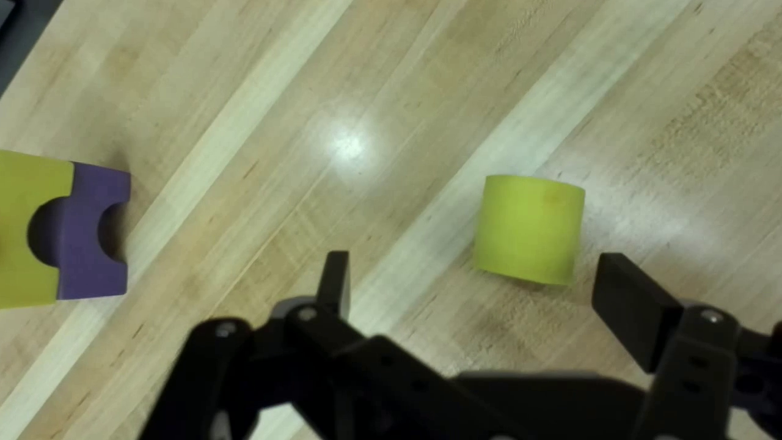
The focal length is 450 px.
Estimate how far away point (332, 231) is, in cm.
22.9
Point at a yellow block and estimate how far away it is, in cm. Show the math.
Pixel: (528, 236)
Edge pixels: (479, 219), (579, 238)
Apparent size = sqrt((579 - 479)^2 + (238 - 219)^2) = 102 px
Actual size ≈ 3.6 cm
Distance = focal length * actual size / apparent size = 450 * 3.6 / 102 = 15.9 cm
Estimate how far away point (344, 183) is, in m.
0.230
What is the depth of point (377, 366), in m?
0.087
